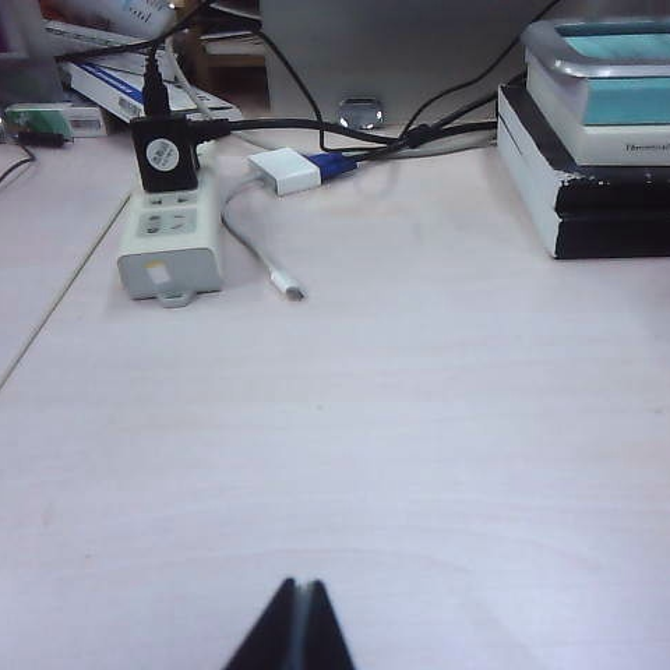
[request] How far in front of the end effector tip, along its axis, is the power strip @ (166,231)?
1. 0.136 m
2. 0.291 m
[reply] 2
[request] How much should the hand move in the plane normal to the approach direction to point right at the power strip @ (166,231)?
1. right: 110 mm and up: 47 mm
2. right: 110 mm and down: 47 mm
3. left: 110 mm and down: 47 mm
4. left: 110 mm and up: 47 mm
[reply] 3
